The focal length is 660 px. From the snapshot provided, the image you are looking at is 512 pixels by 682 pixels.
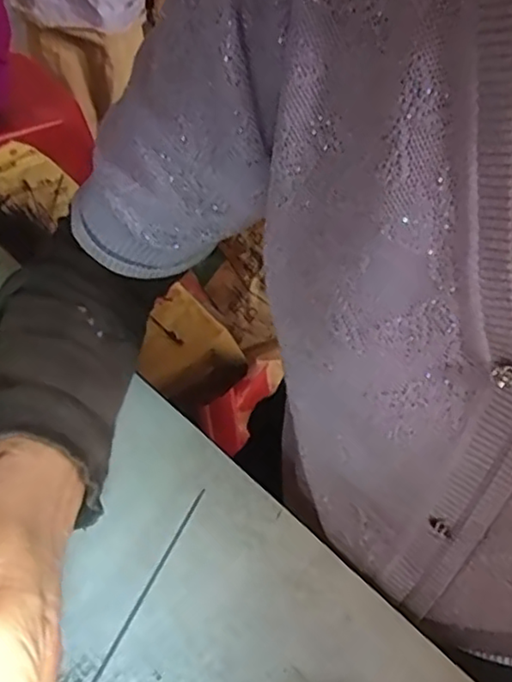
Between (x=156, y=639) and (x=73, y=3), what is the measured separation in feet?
4.68

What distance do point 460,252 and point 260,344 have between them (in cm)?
72.5

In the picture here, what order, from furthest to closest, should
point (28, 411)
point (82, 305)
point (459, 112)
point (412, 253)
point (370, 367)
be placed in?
point (82, 305) → point (28, 411) → point (370, 367) → point (412, 253) → point (459, 112)

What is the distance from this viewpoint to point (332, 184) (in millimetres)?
234

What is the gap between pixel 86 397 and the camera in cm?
29.7

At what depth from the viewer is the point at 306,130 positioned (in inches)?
9.01

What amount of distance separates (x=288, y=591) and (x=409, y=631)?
5.5cm

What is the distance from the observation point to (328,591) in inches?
11.96

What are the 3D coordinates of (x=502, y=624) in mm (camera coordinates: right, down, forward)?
(101, 116, 273)

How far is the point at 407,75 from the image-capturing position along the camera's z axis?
197 millimetres

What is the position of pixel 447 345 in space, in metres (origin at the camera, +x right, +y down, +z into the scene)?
(0.067, 0.002, 0.230)

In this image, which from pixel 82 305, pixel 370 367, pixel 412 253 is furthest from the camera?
pixel 82 305

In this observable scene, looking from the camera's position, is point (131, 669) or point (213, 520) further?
point (213, 520)

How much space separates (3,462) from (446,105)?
200 millimetres

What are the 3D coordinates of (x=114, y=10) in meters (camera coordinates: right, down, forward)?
(-0.316, -0.739, 1.440)

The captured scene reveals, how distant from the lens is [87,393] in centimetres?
29.7

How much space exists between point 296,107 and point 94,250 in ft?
0.50

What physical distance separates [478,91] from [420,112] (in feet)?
0.06

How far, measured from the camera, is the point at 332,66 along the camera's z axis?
216 mm

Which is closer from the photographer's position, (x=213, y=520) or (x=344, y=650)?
(x=344, y=650)

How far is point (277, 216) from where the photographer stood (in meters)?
0.26

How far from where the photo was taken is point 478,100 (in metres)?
0.19

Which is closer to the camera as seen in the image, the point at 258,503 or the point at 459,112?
the point at 459,112
